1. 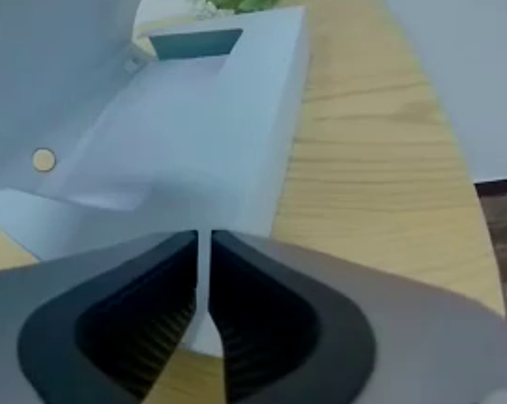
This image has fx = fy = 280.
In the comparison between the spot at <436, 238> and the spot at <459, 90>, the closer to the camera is the spot at <436, 238>.
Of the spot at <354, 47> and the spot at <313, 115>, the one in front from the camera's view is the spot at <313, 115>.
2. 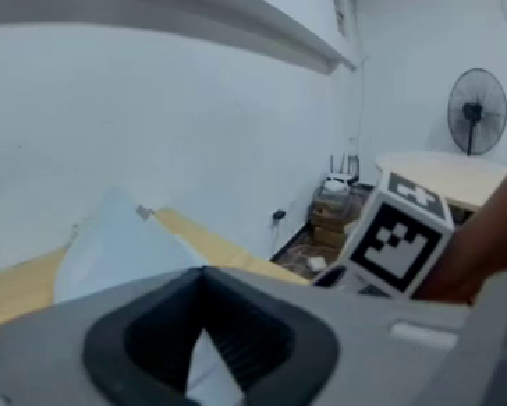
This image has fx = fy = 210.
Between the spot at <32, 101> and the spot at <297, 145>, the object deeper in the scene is the spot at <297, 145>.
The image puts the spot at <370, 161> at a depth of two hundred sixty-eight centimetres.
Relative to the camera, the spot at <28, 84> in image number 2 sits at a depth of twenty-six centimetres.
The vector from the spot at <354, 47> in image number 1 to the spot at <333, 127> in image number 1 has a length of fourteen centimetres.
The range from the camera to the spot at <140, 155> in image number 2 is fifty-eight centimetres.
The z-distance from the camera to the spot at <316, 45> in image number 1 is thirty-three centimetres.
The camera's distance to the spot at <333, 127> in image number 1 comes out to twenty-five centimetres.
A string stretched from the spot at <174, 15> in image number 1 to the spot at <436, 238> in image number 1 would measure sixty-four centimetres.
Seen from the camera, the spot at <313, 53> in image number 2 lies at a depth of one hundred fifty-six centimetres.
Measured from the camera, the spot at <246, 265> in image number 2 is forty-seven centimetres away.
